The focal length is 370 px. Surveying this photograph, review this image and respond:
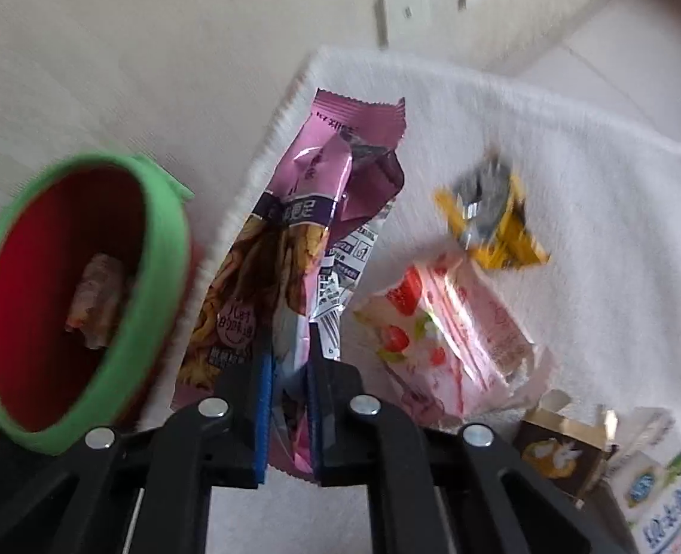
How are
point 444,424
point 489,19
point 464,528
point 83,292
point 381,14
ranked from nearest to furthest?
point 464,528
point 444,424
point 83,292
point 381,14
point 489,19

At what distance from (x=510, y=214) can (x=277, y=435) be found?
0.145 m

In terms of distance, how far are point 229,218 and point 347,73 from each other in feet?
0.455

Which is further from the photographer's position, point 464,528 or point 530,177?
point 530,177

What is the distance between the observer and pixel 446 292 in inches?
6.48

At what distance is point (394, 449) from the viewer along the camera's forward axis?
66 mm

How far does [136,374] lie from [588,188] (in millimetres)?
292

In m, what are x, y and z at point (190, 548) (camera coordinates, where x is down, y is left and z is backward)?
(0.042, 0.020, -0.041)

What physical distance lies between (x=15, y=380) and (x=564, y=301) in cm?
42.7

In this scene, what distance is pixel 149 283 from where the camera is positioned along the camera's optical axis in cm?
18.1

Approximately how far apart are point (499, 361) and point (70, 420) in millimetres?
226

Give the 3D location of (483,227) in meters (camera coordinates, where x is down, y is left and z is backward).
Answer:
(-0.020, -0.062, -0.150)

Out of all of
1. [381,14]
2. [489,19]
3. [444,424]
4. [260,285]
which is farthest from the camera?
[489,19]

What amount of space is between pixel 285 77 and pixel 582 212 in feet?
1.145

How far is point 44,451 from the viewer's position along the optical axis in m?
0.160

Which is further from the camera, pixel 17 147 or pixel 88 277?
pixel 88 277

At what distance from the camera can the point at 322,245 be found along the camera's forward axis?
0.105 metres

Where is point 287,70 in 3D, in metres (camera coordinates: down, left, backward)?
(-0.239, 0.056, -0.376)

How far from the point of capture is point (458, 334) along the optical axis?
6.20 inches

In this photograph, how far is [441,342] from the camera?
0.153 metres

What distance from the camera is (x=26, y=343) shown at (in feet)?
0.867

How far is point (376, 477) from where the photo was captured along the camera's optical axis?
63mm

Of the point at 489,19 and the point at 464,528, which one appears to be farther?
the point at 489,19
